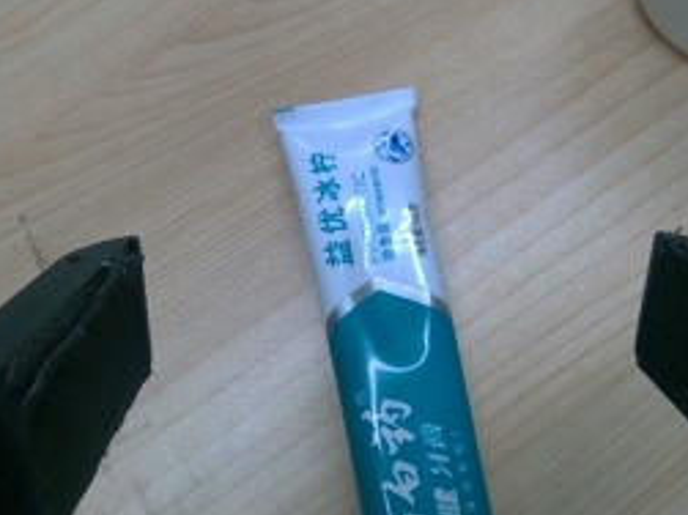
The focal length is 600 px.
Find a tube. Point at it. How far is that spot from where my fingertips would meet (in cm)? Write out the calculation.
Where the fingertips would meet: pixel (382, 269), depth ≈ 11.4 cm
Tube: pixel (382, 313), depth ≈ 16.2 cm
Ahead = object depth - fingertip depth = 16.2 - 11.4 = 4.8 cm
Right of the fingertips ≈ 0.4 cm
Down from the fingertips ≈ 1.5 cm
Total distance = √(ahead² + right² + down²) = √(4.8² + 0.4² + 1.5²) = 5.0 cm
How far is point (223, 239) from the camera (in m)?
0.20
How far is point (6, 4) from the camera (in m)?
0.24
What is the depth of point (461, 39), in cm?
20.5
